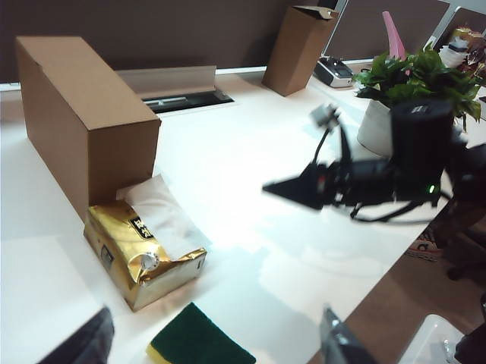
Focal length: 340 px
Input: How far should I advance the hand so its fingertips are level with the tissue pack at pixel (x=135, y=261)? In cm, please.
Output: 24.4
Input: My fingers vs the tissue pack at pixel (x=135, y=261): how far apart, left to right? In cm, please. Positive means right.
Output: -12.7
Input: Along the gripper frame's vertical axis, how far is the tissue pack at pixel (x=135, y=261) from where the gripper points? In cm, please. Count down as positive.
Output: 19.7
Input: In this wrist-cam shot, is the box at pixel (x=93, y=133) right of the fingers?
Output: no
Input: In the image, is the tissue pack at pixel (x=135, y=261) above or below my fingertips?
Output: above
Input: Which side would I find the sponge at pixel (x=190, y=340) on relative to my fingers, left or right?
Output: left
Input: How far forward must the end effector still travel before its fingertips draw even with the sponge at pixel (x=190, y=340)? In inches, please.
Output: 7.3
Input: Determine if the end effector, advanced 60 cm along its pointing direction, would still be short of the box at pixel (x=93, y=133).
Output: no
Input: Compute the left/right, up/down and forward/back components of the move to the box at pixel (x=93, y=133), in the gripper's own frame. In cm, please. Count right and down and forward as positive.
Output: [-16.6, 5.8, 29.7]
